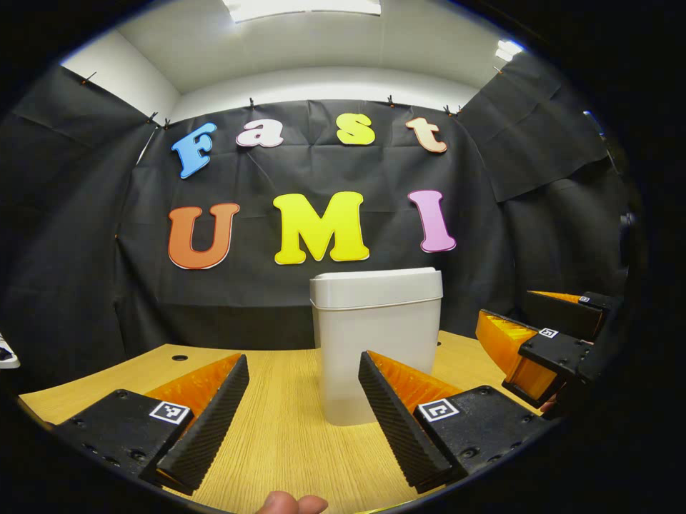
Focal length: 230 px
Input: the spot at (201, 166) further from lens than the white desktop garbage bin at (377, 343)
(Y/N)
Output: Y
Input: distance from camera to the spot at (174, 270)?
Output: 65.4 cm
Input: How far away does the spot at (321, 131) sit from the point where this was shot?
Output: 88.9 cm
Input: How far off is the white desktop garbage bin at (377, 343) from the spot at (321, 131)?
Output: 99.2 cm
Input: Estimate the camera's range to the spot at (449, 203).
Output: 88.0 cm
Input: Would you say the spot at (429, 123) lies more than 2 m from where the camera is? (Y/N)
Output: N
